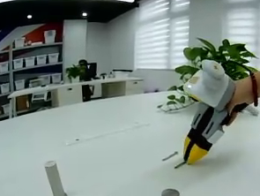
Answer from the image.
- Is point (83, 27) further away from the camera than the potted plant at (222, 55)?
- Yes.
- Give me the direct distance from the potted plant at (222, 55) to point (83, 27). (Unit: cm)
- I get 524.8 cm.
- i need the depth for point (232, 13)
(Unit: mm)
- It's roughly 2310 mm from the lens.
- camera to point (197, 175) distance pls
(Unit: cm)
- Estimated at 30.1 cm.
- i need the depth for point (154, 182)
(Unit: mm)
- Approximately 291 mm.
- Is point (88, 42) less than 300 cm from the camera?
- No.
